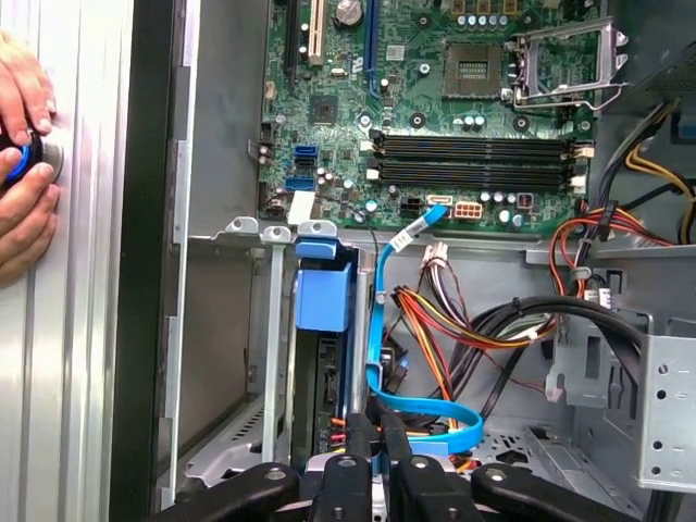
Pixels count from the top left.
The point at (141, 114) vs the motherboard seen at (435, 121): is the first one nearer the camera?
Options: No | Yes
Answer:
Yes
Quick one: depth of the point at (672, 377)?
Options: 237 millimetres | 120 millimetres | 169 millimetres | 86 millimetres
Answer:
169 millimetres
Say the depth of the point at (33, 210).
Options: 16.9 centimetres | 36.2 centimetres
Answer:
36.2 centimetres
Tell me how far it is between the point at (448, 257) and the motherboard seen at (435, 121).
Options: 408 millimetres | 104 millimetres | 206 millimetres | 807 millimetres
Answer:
104 millimetres
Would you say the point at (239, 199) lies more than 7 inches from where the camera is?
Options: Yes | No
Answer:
Yes
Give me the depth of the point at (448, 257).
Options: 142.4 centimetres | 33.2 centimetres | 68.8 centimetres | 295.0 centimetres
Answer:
33.2 centimetres
